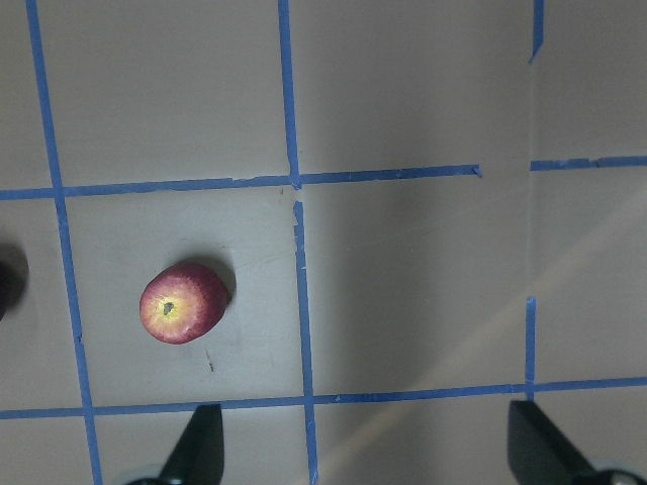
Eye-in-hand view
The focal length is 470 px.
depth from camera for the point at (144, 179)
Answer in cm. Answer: 47.3 centimeters
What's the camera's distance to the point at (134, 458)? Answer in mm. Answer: 522 millimeters
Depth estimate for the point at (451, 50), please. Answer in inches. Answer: 17.8 inches
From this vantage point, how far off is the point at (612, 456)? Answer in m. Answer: 0.525 meters
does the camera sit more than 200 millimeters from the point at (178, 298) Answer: yep
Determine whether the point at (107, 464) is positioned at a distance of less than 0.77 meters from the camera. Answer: yep
